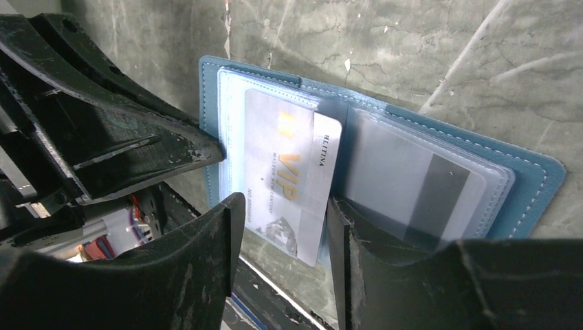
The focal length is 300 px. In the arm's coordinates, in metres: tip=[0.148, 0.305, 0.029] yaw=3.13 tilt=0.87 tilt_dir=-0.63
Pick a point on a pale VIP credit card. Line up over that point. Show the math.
Pale VIP credit card: at (292, 135)
Going straight down, the gripper lands at: (290, 198)
Offset right in the picture ≈ 0.003 m
Offset up in the picture ≈ 0.034 m
Picture right, in the arm's axes = (cos(yaw), sin(yaw)) = (cos(3.13), sin(3.13)) = (-1.000, 0.012)
Picture up, in the arm's axes = (-sin(yaw), cos(yaw)) = (-0.012, -1.000)
Move = offset right * picture right + offset up * picture up = 0.003 * (-1.000, 0.012) + 0.034 * (-0.012, -1.000) = (-0.003, -0.034) m
Target = tip + move = (0.148, 0.305) + (-0.003, -0.034) = (0.145, 0.271) m
Length of the move = sqrt((-0.003)^2 + (-0.034)^2) = 0.034 m
Lined up already (within 0.02 m)? 0.034 >= 0.02, so no
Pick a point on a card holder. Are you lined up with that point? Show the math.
Card holder: at (537, 170)
Going straight down, the gripper lands at: (290, 198)
Offset right in the picture ≈ 0.091 m
Offset up in the picture ≈ 0.039 m
Picture right, in the arm's axes = (cos(yaw), sin(yaw)) = (cos(3.13), sin(3.13)) = (-1.000, 0.012)
Picture up, in the arm's axes = (-sin(yaw), cos(yaw)) = (-0.012, -1.000)
Move = offset right * picture right + offset up * picture up = 0.091 * (-1.000, 0.012) + 0.039 * (-0.012, -1.000) = (-0.091, -0.038) m
Target = tip + move = (0.148, 0.305) + (-0.091, -0.038) = (0.057, 0.267) m
Length of the move = sqrt((-0.091)^2 + (-0.038)^2) = 0.099 m
Lined up (within 0.02 m)? 0.099 >= 0.02, so no
